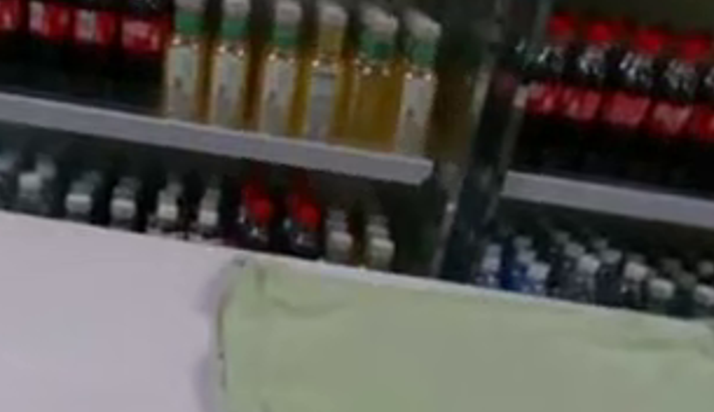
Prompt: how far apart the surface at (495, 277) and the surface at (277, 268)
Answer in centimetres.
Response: 90.0 cm

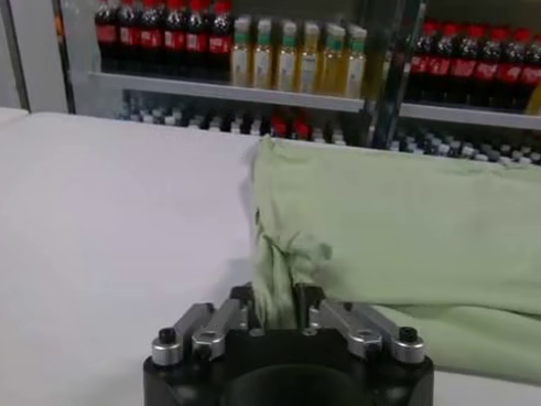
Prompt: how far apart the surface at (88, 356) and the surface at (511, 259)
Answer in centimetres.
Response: 32.8 cm

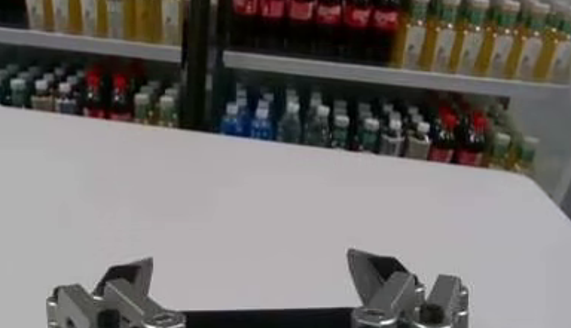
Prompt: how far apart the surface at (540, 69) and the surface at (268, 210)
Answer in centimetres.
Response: 111.1 cm

